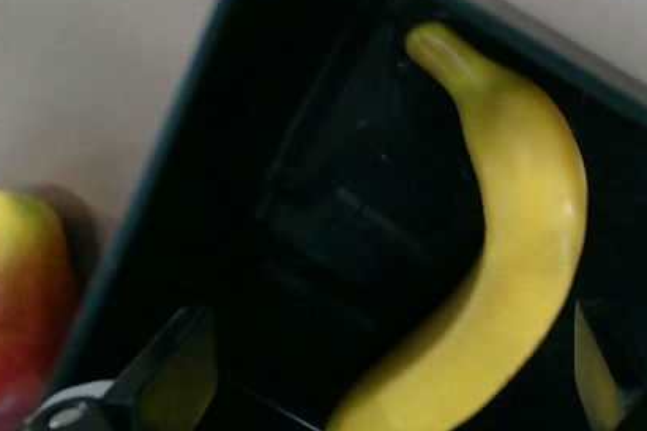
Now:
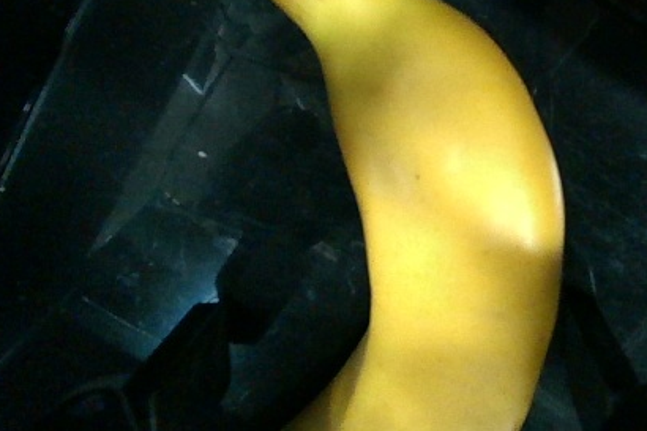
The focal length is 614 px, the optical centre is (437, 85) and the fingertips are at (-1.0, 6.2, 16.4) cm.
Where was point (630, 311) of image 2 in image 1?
[634, 247]
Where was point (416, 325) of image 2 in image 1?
[513, 242]
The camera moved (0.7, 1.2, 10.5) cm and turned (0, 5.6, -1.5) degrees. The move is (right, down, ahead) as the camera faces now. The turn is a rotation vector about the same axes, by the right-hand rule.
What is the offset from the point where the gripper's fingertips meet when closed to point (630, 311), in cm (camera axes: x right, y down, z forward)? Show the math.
In image 1: (634, 247)
Lens distortion: small
Without the rotation = (634, 247) rotated by (0, -5.6, 1.5) degrees = (565, 247)
Shift in x = 565 - 630 = -65 px
Pixels from centre = 565 - 437 = 128 px
Depth = (focal length · move right - pixels from centre · move ahead) / shift = (614 · 0.7 - 128 · 10.5) / (-65) = (429.8 - 1344) / (-65) = -914.2 / (-65) = 14.1 cm
Right of the camera = (x - centre x) · depth / focal length = (630 - 437) · 14.1 / 614 = 4.4 cm
Down from the camera = (y - centre y) · depth / focal length = (311 - 85) · 14.1 / 614 = 5.2 cm
Offset = (right, down, depth) - fingertips = (4.4, 5.2, 14.1) - (-1.0, 6.2, 16.4) = (5.4, -1.0, -2.3) cm
Is that point where the fingertips would close? no
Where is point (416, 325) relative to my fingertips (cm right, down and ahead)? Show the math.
In image 1: (513, 242)
Lens distortion: small
Without the rotation = (513, 242) rotated by (0, -5.6, 1.5) degrees = (449, 242)
Shift in y = 242 - 325 = -83 px
Pixels from centre = 242 - 85 = 157 px
Depth = (focal length · move down - pixels from centre · move ahead) / shift = (614 · 1.2 - 157 · 10.5) / (-83) = (736.8 - 1648.5) / (-83) = -911.7 / (-83) = 11.0 cm
Right of the camera = (x - centre x) · depth / focal length = (416 - 437) · 11.0 / 614 = -0.4 cm
Down from the camera = (y - centre y) · depth / focal length = (325 - 85) · 11.0 / 614 = 4.3 cm
Offset = (right, down, depth) - fingertips = (-0.4, 4.3, 11.0) - (-1.0, 6.2, 16.4) = (0.6, -1.9, -5.4) cm
Is that point where the fingertips would close? no
